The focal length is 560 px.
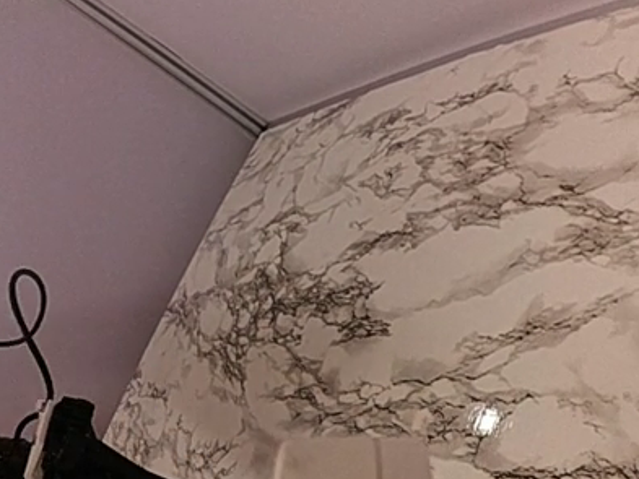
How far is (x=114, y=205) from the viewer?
920 millimetres

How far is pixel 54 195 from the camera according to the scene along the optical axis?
2.842ft

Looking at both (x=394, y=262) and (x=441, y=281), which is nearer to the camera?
(x=441, y=281)

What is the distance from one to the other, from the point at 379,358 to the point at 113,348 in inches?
24.46

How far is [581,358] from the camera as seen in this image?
0.30 metres

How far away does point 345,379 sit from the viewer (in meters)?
0.45

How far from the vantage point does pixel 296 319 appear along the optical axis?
1.853ft

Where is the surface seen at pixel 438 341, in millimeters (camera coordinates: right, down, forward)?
(86, 74, 396)

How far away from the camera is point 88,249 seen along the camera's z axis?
893mm

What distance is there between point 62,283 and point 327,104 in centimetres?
51.9

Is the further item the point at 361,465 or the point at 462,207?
the point at 462,207

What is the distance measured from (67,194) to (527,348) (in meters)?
0.79

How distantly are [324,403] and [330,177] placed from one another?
0.31m

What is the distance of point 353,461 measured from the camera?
73mm

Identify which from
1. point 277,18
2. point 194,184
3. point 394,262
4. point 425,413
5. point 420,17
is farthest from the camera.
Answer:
point 194,184

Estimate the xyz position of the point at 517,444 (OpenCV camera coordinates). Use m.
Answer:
(0.116, 0.119, 0.298)

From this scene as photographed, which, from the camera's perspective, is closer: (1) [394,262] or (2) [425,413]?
(2) [425,413]

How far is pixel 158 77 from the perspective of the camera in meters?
0.97

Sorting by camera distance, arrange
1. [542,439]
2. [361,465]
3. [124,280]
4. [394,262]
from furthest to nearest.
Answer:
[124,280]
[394,262]
[542,439]
[361,465]

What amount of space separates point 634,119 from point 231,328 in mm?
498

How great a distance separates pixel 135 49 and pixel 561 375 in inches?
35.79

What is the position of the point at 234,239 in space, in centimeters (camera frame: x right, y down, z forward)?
(-12.3, 0.0, 81.3)

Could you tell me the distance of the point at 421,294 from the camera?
43.8 centimetres
